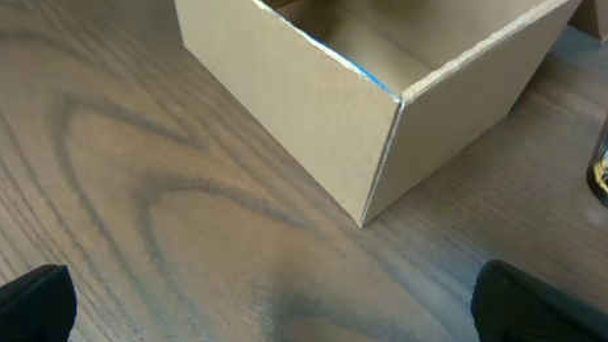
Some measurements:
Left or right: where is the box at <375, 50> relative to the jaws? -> right
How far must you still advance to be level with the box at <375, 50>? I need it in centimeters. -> approximately 24.8 centimeters
